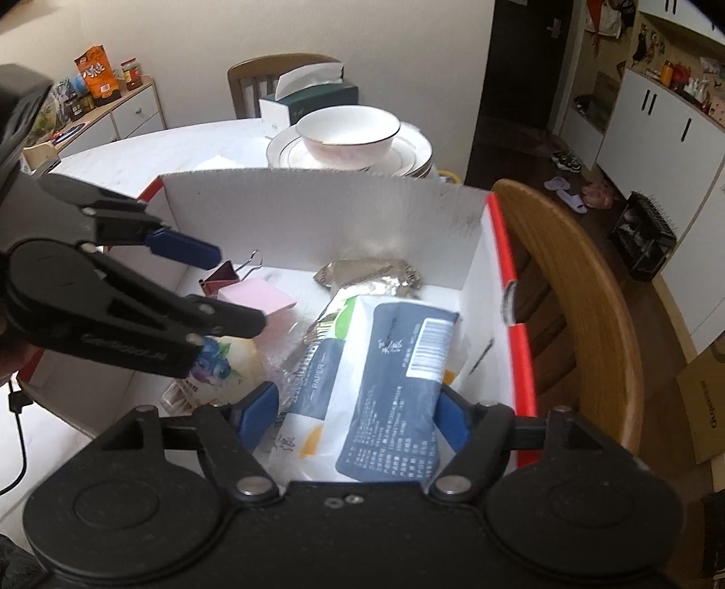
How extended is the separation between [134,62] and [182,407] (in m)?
1.440

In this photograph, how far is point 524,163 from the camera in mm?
1959

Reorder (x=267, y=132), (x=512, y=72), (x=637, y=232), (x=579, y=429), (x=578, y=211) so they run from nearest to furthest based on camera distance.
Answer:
(x=579, y=429) → (x=267, y=132) → (x=637, y=232) → (x=578, y=211) → (x=512, y=72)

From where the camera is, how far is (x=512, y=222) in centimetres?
41.1

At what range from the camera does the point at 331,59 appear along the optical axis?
88.9 centimetres

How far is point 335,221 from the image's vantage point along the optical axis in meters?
0.265

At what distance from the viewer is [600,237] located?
153.9 centimetres

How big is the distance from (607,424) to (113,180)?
0.776 meters

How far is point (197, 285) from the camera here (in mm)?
304

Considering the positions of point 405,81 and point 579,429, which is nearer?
point 579,429

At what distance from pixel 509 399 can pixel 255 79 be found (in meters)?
1.314

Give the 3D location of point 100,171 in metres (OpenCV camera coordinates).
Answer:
(-0.519, -0.283, 0.500)

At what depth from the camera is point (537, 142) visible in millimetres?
2173

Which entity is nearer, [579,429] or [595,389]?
[579,429]

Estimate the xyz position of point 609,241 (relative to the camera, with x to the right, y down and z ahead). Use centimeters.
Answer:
(147.8, -39.8, 152.8)

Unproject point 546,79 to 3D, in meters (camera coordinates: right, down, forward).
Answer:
(1.581, -1.900, 1.966)

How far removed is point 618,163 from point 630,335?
85.30 inches

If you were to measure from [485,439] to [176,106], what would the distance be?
154.1 cm

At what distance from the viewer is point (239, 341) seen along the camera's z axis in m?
0.203

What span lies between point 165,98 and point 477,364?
4.948 feet

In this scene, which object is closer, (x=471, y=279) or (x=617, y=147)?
(x=471, y=279)

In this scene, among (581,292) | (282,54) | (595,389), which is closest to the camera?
(595,389)

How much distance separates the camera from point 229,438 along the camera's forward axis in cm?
7.3
